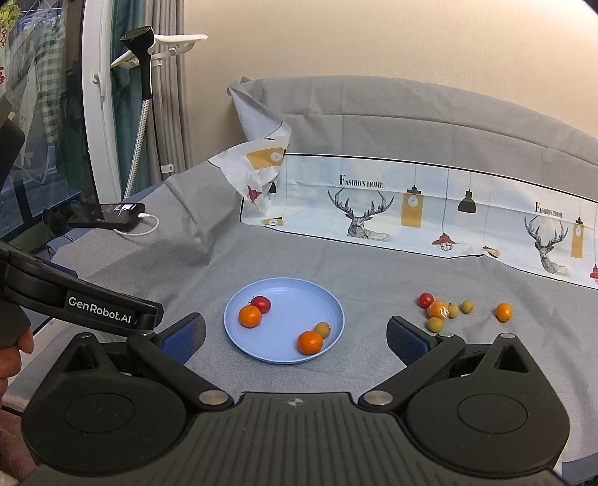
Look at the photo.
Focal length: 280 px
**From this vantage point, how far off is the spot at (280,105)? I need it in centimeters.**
77

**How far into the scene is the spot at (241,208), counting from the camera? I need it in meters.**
0.72

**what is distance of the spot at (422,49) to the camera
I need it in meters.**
0.65

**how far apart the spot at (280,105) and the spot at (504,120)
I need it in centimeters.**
68

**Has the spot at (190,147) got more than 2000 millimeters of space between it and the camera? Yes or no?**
no

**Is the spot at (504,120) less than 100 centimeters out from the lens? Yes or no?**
yes

